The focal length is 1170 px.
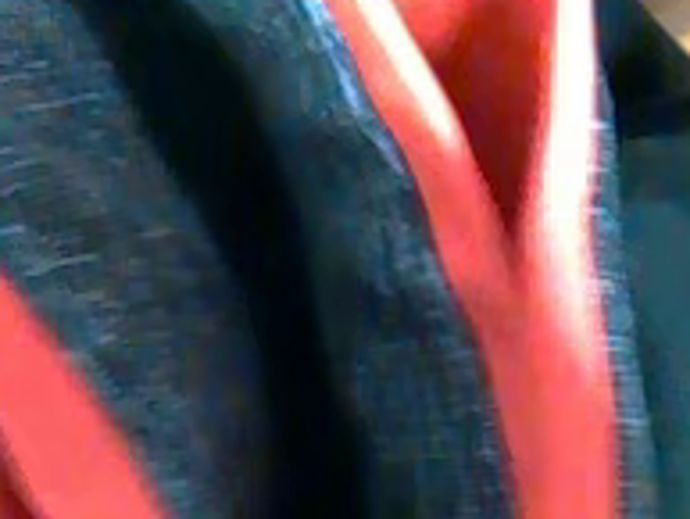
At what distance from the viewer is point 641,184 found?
0.590 ft

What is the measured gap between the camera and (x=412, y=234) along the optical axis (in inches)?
4.74

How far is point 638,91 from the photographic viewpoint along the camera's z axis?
0.170m

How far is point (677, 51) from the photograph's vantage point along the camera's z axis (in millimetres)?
169
